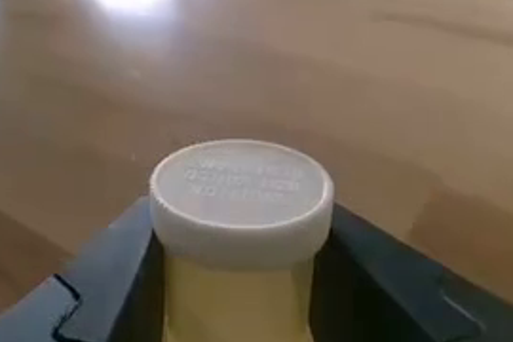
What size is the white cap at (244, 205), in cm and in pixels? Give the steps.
True size ≈ 2.4 cm
Edge pixels: (152, 205), (331, 205)
Size in pixels = 331 − 152 = 179 px
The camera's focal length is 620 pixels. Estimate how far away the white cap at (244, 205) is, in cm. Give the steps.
Distance from the camera = focal length × true size / size in pixels = 620 × 2.4 / 179 = 8.3 cm
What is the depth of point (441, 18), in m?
0.29
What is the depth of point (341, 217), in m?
0.10
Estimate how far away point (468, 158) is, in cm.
20.6
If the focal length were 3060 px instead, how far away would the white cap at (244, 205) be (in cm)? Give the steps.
Distance from the camera = focal length × true size / size in pixels = 3060 × 2.4 / 179 = 41.0 cm
